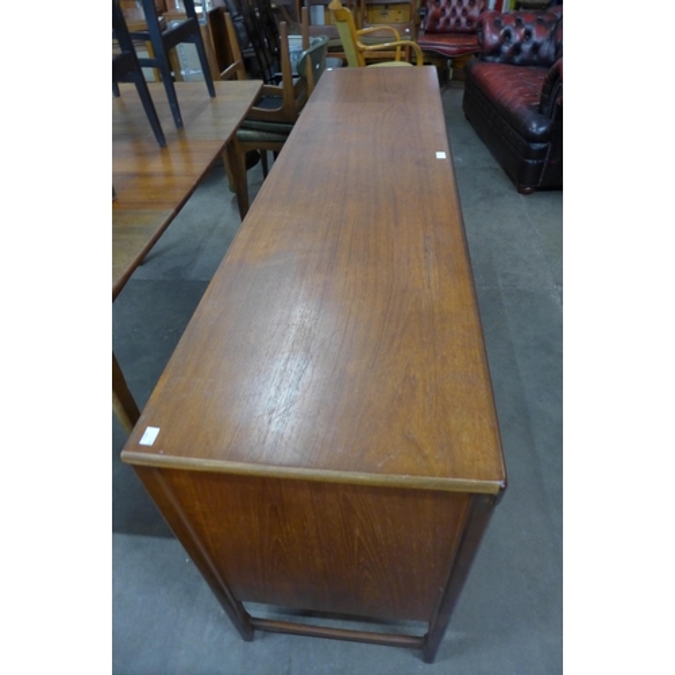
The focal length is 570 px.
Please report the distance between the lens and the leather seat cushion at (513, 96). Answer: I'd estimate 272 cm.
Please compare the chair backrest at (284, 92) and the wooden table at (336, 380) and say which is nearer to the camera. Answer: The wooden table is the nearer one.
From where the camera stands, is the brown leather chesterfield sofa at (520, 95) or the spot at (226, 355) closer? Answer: Going with the spot at (226, 355).
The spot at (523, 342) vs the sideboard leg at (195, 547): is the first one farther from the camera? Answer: Yes
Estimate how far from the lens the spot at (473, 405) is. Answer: Estimated at 106 cm.
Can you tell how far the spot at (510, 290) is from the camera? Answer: Looks like 217 cm.
